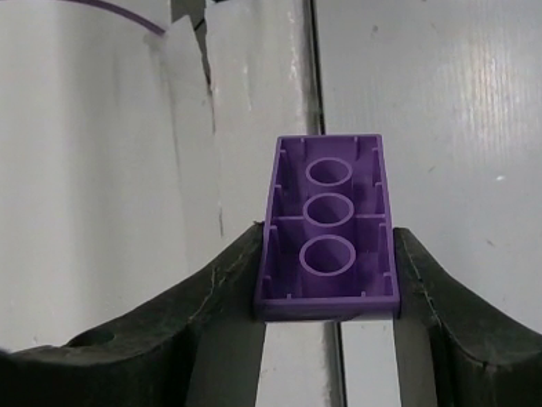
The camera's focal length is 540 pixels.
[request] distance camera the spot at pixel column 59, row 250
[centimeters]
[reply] 58.8
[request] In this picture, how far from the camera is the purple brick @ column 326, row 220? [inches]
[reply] 5.5
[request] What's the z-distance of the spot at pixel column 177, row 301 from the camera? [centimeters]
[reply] 9.7
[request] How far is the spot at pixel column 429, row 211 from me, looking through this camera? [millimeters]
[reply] 339
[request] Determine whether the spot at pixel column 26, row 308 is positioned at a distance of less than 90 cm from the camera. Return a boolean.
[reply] true
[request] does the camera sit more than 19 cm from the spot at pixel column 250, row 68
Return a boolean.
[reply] true
